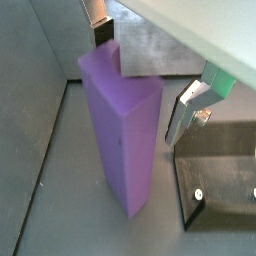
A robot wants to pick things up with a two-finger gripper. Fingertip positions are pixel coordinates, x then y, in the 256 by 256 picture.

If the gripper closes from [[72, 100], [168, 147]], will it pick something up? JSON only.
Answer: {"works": true}

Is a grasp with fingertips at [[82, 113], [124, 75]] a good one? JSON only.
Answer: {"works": true}

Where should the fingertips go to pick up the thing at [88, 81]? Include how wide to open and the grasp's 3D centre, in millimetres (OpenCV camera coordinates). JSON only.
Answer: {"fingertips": [[80, 124], [163, 104]], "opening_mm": 70, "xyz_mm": [-2, -9, 130]}

